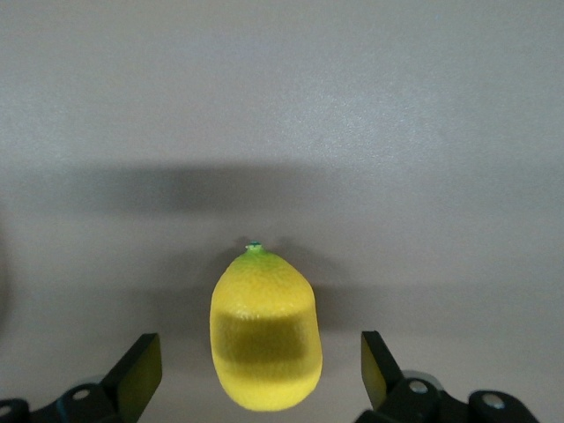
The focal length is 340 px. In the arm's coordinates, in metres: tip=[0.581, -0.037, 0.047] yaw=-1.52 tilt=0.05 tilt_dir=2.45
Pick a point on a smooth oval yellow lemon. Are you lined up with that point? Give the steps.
Smooth oval yellow lemon: pixel (266, 330)
Spot straight below the gripper: (261, 337)
Error right in the image ≈ 0.002 m
Error up in the image ≈ 0.004 m
Image right, in the arm's axes = (cos(yaw), sin(yaw)) = (cos(-1.52), sin(-1.52)) = (0.051, -0.999)
Image up, in the arm's axes = (-sin(yaw), cos(yaw)) = (0.999, 0.051)
Move = error right × image right + error up × image up = 0.002 × (0.051, -0.999) + 0.004 × (0.999, 0.051) = (0.004, -0.002) m
New position = tip + move = (0.581, -0.037) + (0.004, -0.002) = (0.585, -0.039) m
Distance to move = √(0.004² + (-0.002)²) = 0.004 m
Lined up (within 0.02 m)? 0.004 < 0.02, so yes
